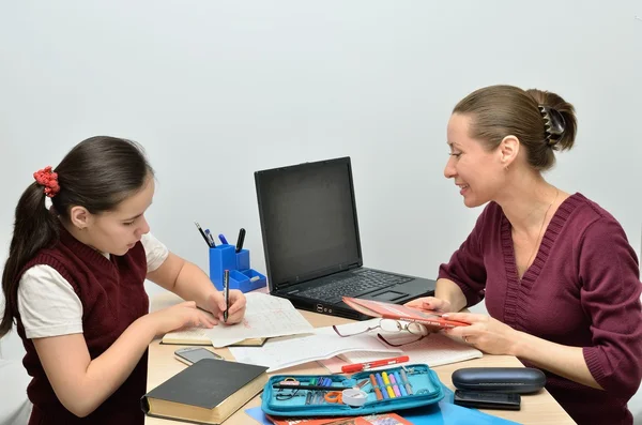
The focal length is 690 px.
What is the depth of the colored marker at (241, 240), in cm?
198.7
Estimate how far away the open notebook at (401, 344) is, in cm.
136.7
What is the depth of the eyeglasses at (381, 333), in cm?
149.5
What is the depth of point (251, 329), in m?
1.516
